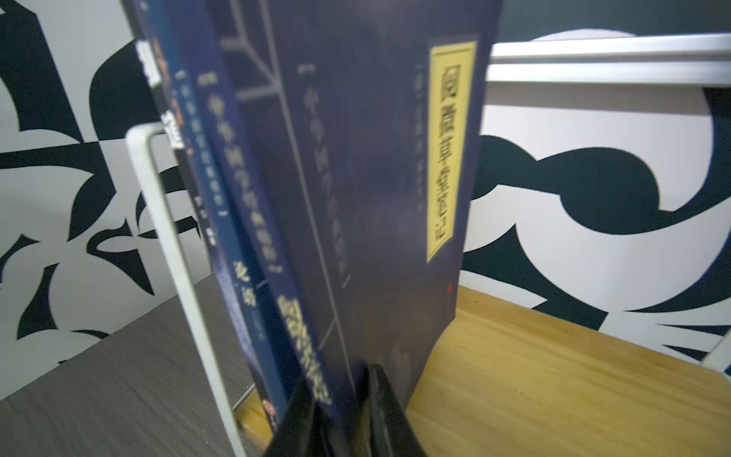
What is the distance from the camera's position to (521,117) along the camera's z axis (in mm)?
271

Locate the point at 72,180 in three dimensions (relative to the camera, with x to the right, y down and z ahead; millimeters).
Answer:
(-442, -77, 409)

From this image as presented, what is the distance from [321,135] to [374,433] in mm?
78

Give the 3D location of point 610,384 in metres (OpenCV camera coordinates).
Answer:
(0.182, 0.099, 0.178)

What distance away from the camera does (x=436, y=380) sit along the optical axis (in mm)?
175

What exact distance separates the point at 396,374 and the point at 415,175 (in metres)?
0.092

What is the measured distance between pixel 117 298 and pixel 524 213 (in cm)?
70.3

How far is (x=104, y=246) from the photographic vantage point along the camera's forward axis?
464mm

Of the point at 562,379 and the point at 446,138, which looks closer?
the point at 446,138

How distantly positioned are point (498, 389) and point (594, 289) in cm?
22.2

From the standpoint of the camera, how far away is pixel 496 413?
15.9 cm

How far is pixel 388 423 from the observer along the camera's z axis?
0.066 meters

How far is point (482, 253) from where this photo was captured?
342 mm

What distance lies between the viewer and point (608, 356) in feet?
0.650

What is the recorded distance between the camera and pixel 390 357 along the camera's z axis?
117 millimetres

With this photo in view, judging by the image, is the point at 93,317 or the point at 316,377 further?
the point at 93,317

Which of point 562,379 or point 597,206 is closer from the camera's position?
point 562,379

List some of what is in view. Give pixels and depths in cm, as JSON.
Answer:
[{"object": "yellow title label", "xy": [449, 145], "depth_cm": 13.0}]
